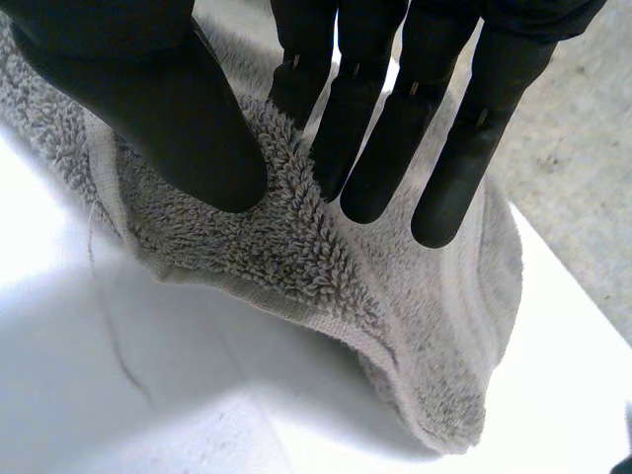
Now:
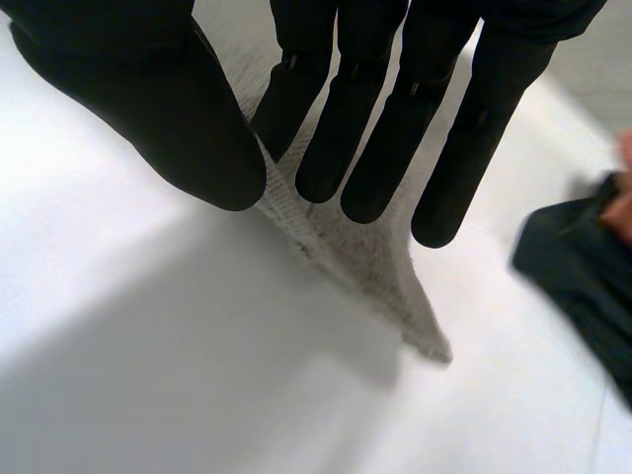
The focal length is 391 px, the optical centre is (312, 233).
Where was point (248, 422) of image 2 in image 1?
out of view
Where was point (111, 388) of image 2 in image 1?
out of view
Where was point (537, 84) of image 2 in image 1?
[568, 279]
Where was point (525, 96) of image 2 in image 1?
[564, 295]
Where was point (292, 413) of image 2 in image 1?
out of view
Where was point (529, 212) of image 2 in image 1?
[611, 473]
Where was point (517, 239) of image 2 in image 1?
out of view
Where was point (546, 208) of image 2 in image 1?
[626, 468]
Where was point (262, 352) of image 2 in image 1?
out of view
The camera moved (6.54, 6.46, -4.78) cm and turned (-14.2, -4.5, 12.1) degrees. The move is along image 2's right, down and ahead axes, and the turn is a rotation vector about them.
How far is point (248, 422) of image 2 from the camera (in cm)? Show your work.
Same point in image 1: out of view, so can't triangulate
Estimated depth ~ 15.0 cm
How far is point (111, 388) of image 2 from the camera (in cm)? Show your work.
Same point in image 1: out of view, so can't triangulate
Estimated depth ~ 13.8 cm
